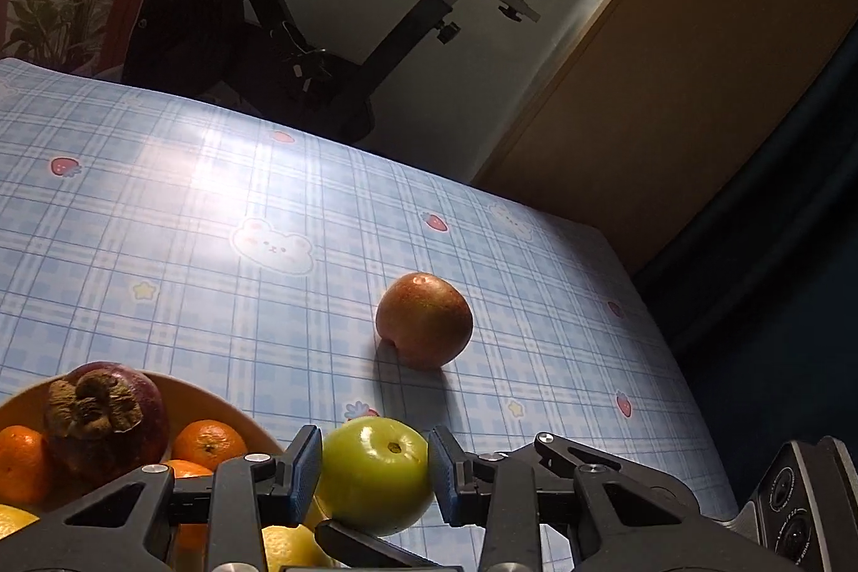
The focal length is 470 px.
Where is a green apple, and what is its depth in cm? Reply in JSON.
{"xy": [373, 486], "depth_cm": 14.2}
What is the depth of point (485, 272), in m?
0.444
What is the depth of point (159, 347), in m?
0.253
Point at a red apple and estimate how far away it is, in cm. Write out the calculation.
Position in the image: (425, 316)
Edge pixels: (393, 282), (455, 356)
Size in the image = sqrt((455 - 393)^2 + (356 - 282)^2) = 97 px
Physical size: about 6.4 cm
Depth = focal length * physical size / size in the image = 470 * 6.4 / 97 = 31.0 cm
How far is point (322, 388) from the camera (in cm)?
28.8
